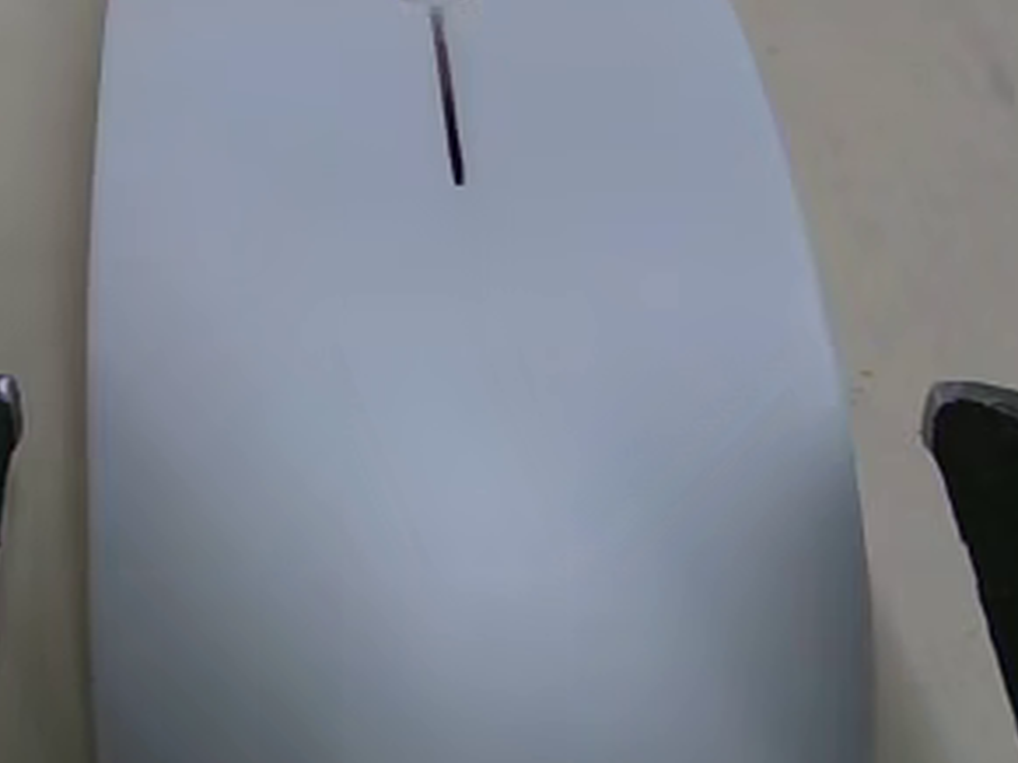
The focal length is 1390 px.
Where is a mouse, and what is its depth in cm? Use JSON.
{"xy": [477, 603], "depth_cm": 9.0}
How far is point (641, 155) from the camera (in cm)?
11.2
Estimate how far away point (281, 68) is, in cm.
11.5
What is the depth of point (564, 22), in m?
0.121
